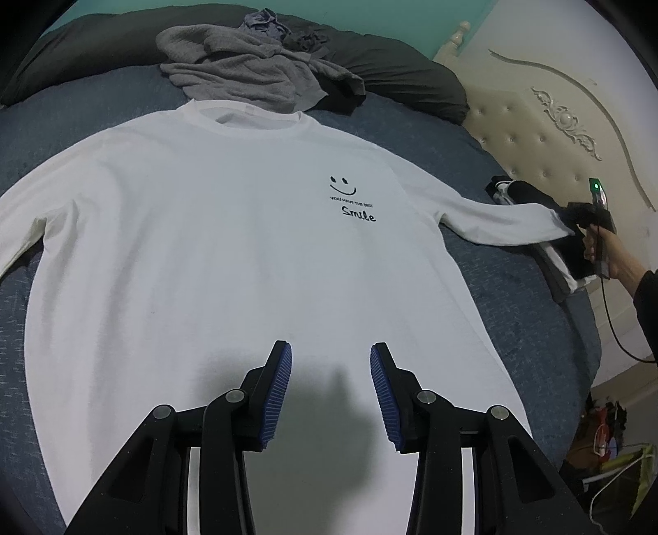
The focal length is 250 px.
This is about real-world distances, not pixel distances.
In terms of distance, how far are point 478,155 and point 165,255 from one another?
0.976m

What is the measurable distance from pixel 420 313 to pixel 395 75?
0.821 m

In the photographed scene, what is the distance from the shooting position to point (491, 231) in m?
0.409

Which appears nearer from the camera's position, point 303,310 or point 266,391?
point 266,391

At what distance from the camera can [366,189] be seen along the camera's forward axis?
1.067 ft

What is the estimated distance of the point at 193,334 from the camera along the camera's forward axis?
15.4cm

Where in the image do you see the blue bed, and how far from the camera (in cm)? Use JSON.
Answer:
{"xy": [514, 305], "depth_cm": 34.6}

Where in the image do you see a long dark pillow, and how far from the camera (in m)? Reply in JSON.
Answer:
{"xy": [395, 74], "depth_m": 0.620}

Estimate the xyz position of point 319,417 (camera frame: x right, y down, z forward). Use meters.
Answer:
(-0.007, 0.096, 0.159)

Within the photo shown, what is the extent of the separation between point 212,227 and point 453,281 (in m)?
0.289

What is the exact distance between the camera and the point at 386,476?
14.8 centimetres

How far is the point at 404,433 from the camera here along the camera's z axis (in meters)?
0.065

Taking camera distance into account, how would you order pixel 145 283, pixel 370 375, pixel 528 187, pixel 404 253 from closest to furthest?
pixel 145 283 → pixel 370 375 → pixel 404 253 → pixel 528 187

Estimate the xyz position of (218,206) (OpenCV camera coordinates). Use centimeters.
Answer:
(-10.4, -6.9, 21.5)

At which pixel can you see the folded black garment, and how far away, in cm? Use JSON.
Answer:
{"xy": [531, 198], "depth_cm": 47.0}

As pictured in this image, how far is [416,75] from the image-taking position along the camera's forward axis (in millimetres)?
640

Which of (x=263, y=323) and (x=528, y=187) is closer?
(x=263, y=323)

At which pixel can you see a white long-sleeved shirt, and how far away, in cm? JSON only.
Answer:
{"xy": [214, 231], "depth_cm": 20.1}

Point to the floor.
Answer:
(636, 426)

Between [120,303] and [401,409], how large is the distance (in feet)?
0.618

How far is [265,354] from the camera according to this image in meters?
0.169

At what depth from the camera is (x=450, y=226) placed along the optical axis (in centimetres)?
37.4
